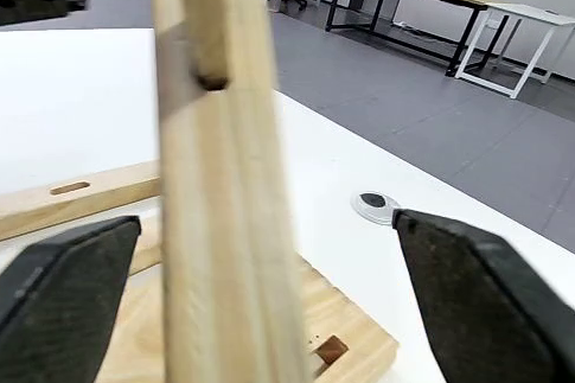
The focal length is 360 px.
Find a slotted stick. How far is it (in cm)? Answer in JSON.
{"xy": [240, 381], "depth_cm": 7.1}
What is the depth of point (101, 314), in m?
0.08
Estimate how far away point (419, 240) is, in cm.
8.8
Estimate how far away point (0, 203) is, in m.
0.29
